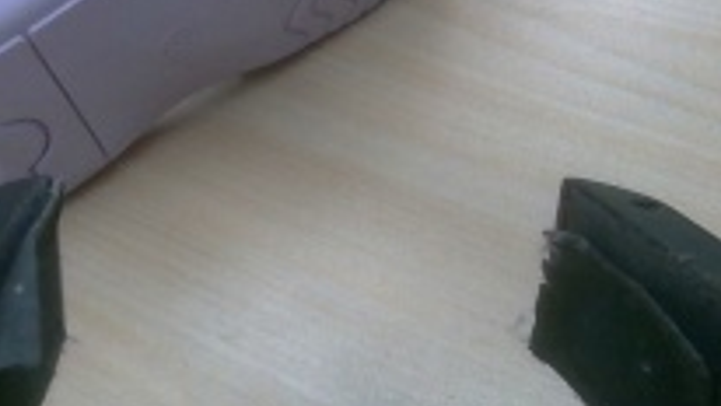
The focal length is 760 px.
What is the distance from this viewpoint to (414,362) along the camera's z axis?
14.4 cm

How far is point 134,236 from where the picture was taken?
0.524ft

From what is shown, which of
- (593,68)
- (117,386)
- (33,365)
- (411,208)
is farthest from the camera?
(593,68)

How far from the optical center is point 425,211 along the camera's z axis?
16.3 centimetres

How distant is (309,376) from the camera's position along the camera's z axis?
0.142m

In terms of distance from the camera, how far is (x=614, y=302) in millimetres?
86

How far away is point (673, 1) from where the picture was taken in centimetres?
19.8

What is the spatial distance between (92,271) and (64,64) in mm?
46

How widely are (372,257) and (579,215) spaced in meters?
0.068

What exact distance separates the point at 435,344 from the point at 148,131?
83mm

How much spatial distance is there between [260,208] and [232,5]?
0.043 m

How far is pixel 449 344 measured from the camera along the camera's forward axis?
0.480 ft

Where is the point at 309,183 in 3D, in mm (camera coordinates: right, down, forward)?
(-12, -4, 168)

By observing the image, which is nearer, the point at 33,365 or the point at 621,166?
the point at 33,365

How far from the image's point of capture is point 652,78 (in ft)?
0.602

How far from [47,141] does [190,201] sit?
0.035 metres

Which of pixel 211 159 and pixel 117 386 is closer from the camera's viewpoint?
pixel 117 386

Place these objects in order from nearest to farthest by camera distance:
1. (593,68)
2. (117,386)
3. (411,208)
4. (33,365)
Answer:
(33,365) → (117,386) → (411,208) → (593,68)

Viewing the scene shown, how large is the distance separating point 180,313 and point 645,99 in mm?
112

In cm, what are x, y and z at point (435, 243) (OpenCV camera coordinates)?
(1.4, 0.8, 15.9)

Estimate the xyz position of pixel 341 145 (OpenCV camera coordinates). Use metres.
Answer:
(-0.005, -0.013, 0.174)

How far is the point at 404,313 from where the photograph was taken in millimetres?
150

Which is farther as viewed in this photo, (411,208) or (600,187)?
(411,208)
